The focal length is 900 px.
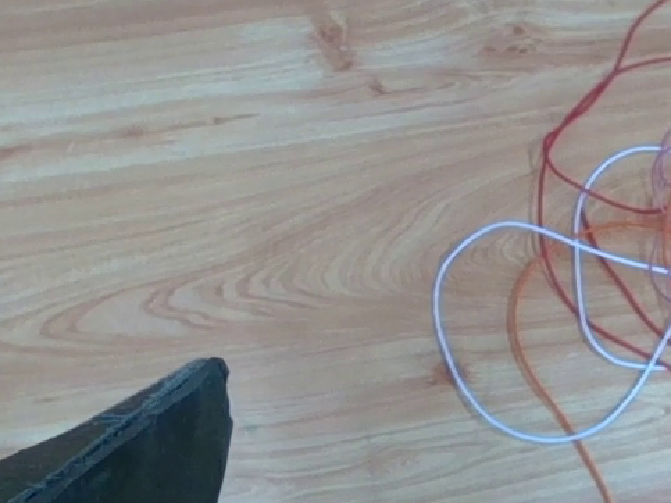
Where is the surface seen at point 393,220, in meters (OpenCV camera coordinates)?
(0.028, -0.014, 0.419)

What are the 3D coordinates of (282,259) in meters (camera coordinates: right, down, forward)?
(-0.022, 0.004, 0.414)

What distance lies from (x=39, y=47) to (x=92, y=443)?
0.372m

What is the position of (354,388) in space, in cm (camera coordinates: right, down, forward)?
(1.0, 6.0, 39.6)

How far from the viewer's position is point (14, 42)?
1.466 feet

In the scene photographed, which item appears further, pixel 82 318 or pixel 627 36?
pixel 627 36

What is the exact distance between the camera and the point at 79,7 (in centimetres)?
45.2

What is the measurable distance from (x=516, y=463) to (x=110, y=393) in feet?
0.574

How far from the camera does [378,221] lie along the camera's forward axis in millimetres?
419

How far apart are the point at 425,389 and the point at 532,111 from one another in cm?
14.7

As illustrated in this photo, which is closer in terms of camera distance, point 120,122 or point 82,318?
point 82,318

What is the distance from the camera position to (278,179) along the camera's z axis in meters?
0.426

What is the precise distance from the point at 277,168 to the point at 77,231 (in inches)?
3.59

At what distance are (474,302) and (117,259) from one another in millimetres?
159

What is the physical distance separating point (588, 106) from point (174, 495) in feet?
1.182

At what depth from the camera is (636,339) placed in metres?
0.400

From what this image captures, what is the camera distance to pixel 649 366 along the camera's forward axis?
0.397 metres

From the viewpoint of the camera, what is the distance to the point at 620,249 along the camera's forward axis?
1.358ft

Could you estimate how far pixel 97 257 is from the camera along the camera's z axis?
0.415 meters

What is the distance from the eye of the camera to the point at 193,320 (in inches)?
15.99
